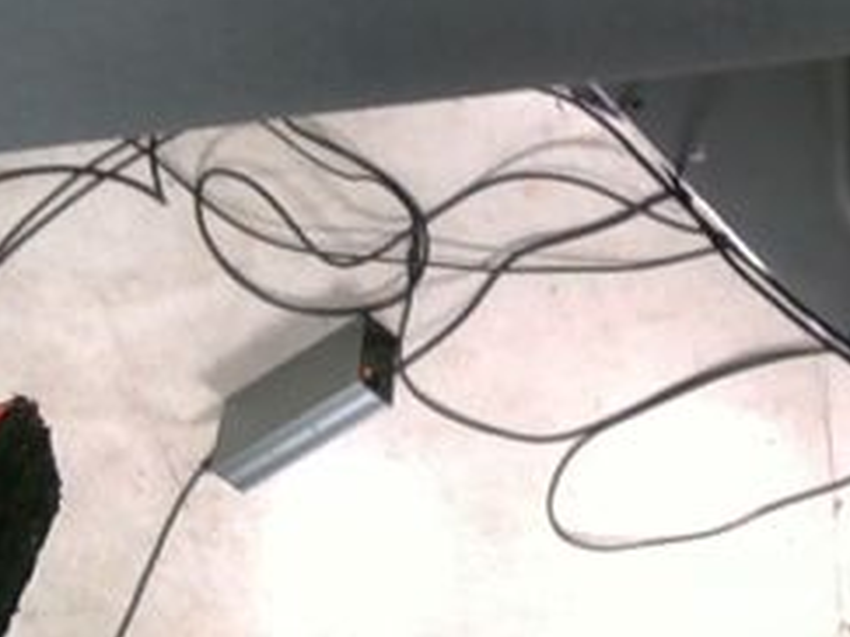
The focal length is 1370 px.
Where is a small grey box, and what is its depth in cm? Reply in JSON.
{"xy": [327, 386], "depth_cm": 135.0}
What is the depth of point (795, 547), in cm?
164.7
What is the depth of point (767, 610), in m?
1.719
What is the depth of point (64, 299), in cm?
134.4
